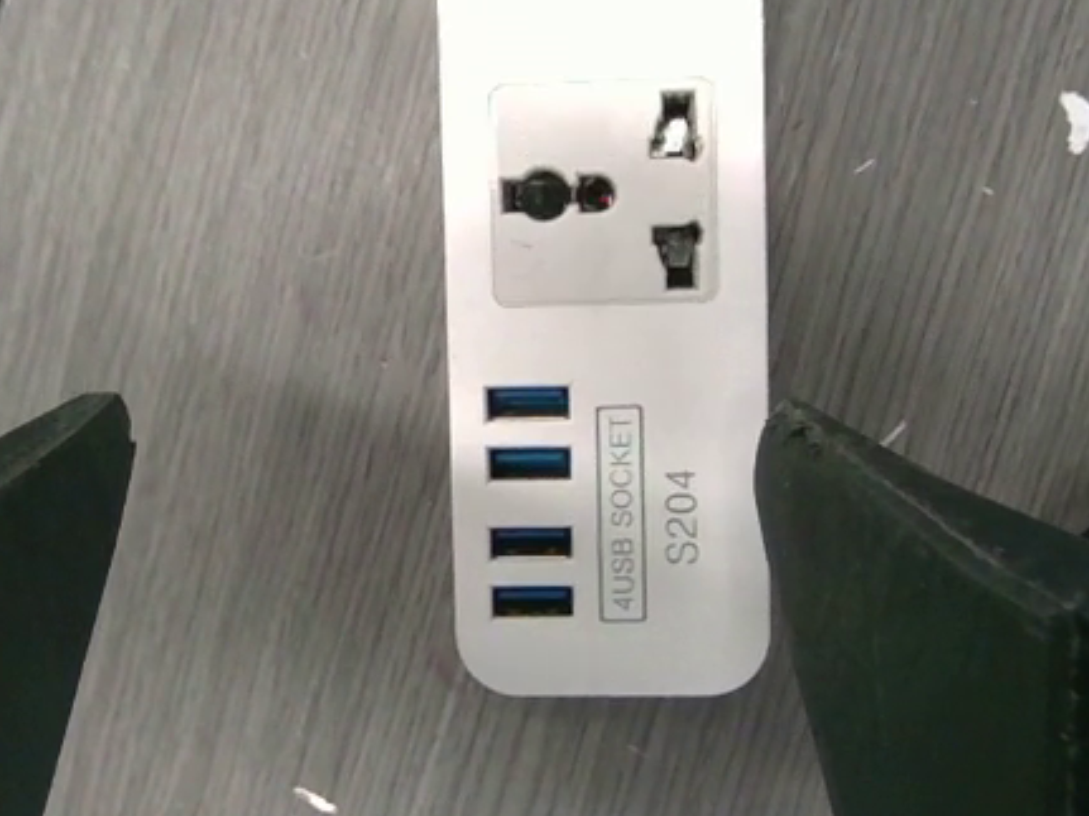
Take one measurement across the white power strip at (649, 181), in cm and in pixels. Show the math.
Real size ≈ 4.8 cm
Endpoints: (443, 186), (764, 179)
Size in the image = √((764 - 443)² + (186 - 179)²) = 321 px
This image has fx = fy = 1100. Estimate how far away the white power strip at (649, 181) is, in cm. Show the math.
Depth = focal length · real size / size in the image = 1100 · 4.8 / 321 = 16.4 cm
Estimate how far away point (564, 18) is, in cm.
16.3
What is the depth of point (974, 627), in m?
0.086
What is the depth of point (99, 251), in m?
0.201
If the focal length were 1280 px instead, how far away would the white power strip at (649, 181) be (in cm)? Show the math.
Depth = focal length · real size / size in the image = 1280 · 4.8 / 321 = 19.1 cm
